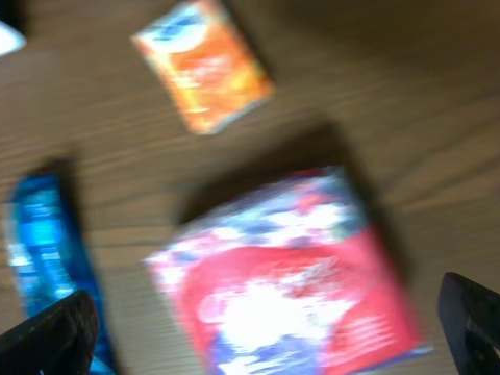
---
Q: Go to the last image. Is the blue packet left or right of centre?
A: left
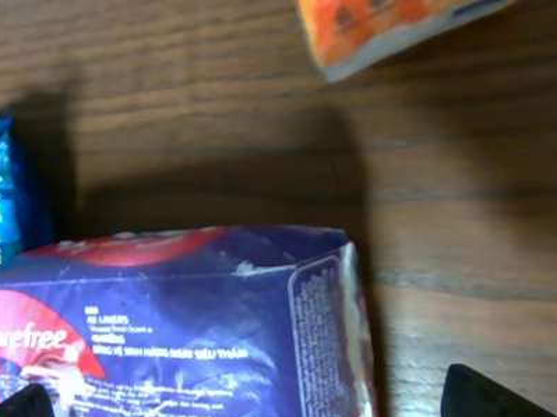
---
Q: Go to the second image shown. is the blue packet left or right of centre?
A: left
